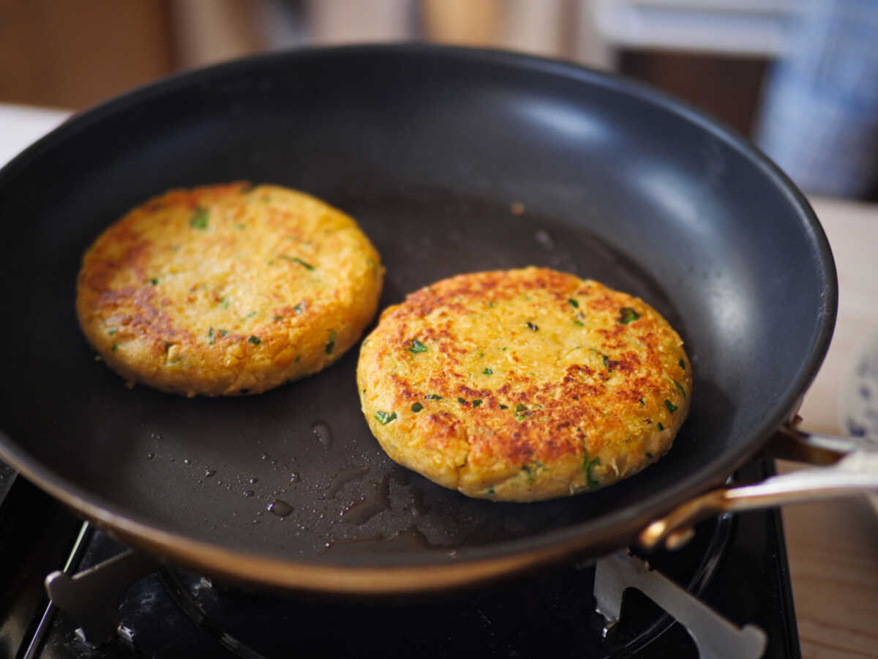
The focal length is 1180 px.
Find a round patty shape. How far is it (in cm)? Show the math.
Pixel: (523, 383)
Endpoints: (357, 381), (689, 388)
Span in the image = sqrt((689 - 357)^2 + (388 - 381)^2) = 332 px
Real span ≈ 10.3 cm
Distance = focal length * real span / span in the image = 1180 * 10.3 / 332 = 36.6 cm
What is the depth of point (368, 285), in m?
0.409
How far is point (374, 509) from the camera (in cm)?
35.4
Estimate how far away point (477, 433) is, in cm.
35.1
